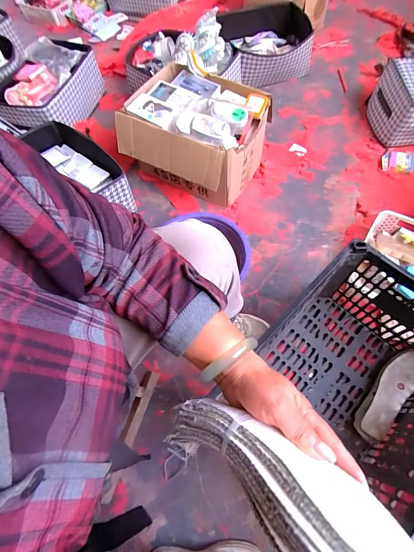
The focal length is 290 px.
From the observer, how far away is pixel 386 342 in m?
0.776

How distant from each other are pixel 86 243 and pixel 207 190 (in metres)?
0.801

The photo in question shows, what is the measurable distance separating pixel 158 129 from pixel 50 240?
746mm

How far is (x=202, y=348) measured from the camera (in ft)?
1.035

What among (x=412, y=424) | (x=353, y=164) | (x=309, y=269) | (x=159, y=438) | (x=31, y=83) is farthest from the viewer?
(x=31, y=83)

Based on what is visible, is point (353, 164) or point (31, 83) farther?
point (31, 83)

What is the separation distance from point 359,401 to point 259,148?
828 millimetres

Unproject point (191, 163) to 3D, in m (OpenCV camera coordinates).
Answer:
(-0.045, -0.335, 0.856)

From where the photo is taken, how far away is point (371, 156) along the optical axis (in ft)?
3.631

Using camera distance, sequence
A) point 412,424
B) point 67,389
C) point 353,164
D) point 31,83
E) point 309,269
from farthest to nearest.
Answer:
point 31,83 → point 353,164 → point 309,269 → point 412,424 → point 67,389

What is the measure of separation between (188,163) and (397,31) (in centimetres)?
147.1

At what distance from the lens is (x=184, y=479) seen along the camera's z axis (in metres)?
0.686

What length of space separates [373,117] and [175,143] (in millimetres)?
870

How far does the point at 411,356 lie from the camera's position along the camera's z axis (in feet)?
2.309

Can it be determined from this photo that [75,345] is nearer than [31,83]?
Yes

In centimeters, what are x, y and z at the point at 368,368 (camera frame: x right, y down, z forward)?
(42.8, 24.3, 76.0)

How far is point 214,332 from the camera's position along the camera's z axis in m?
0.315

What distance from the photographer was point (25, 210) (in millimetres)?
197

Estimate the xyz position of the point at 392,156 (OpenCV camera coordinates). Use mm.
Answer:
(709, -457, 1081)

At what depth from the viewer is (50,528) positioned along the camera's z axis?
0.206 meters

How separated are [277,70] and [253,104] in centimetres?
59.8

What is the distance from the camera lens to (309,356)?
2.558 ft

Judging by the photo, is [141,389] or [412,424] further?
[141,389]
